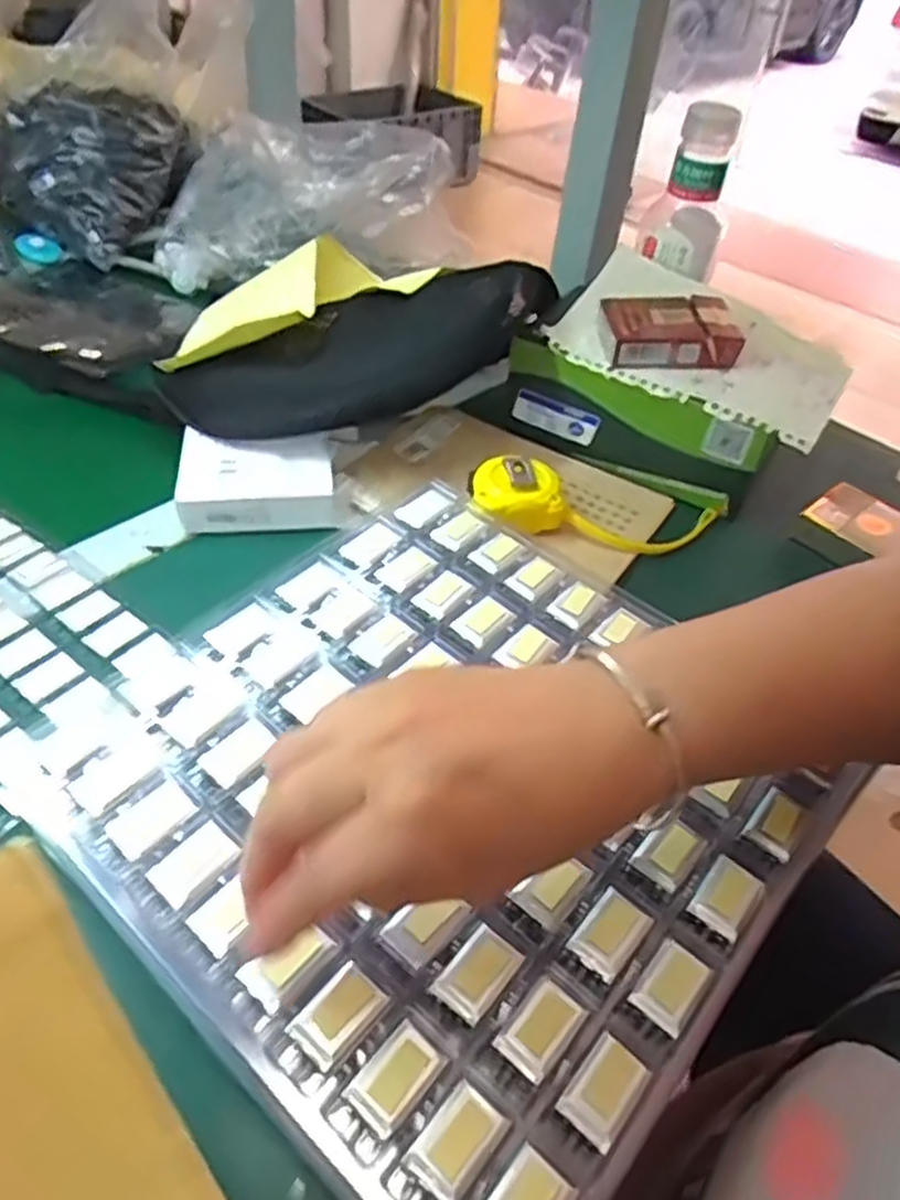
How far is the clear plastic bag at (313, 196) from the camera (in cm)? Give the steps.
Edge pixels: (172, 206), (453, 176)
Actual size ≈ 25.4 cm
Size in the image = √((453 − 172)² + (206 − 176)²) = 283 px
Focal length ≈ 800 px
Depth = focal length × actual size / size in the image = 800 × 25.4 / 283 = 71.8 cm
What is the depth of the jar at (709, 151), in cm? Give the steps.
Edge pixels: (718, 102), (693, 202)
Actual size ≈ 7.6 cm
Size in the image = √((718 − 693)² + (202 − 102)²) = 103 px
Depth = focal length × actual size / size in the image = 800 × 7.6 / 103 = 59.0 cm
